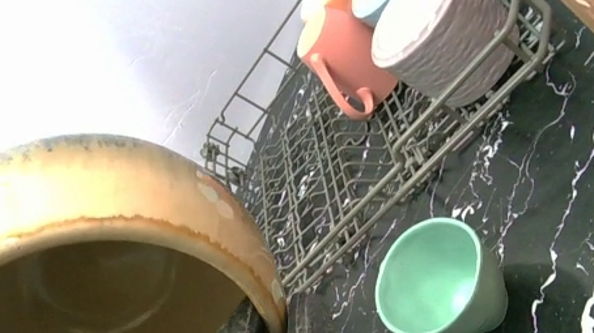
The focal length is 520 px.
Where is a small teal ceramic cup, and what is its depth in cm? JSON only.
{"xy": [440, 278], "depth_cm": 38.7}
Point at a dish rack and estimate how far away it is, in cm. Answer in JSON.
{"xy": [323, 174], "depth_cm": 64.1}
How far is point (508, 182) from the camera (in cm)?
39.6
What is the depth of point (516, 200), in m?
0.38
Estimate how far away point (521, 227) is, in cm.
37.0
